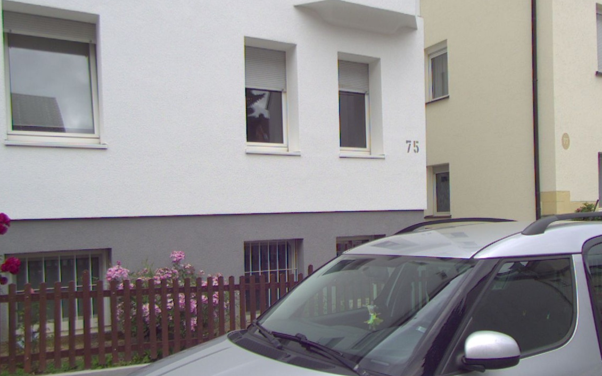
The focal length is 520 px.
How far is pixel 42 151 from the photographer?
20.6ft

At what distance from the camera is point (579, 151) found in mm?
12640

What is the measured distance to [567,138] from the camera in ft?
40.8

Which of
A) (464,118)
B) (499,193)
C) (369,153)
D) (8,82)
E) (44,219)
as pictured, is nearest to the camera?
(44,219)

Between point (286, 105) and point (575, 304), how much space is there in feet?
20.1

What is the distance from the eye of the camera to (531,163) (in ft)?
40.9

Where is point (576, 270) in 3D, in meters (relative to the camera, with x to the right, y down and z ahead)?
(1.39, 0.40, 2.62)

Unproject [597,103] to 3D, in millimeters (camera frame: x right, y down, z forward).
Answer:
(7294, -1975, 13078)

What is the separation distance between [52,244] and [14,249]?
0.41 meters

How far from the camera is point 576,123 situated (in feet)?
41.4

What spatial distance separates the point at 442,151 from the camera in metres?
15.0

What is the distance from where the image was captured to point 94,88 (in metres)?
6.82

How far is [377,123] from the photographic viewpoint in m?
8.84

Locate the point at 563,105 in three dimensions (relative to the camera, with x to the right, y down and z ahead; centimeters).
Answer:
(617, -185, 1246)

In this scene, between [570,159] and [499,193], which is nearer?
[570,159]

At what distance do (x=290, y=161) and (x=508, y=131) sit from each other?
7492 mm

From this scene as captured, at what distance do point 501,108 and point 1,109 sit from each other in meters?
11.2

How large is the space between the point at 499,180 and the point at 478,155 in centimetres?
94

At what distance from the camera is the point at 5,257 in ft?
20.6

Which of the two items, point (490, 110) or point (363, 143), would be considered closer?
point (363, 143)

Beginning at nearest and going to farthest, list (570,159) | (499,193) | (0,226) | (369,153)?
1. (0,226)
2. (369,153)
3. (570,159)
4. (499,193)

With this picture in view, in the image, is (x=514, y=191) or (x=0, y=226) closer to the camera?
(x=0, y=226)

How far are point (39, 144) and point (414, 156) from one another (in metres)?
5.83
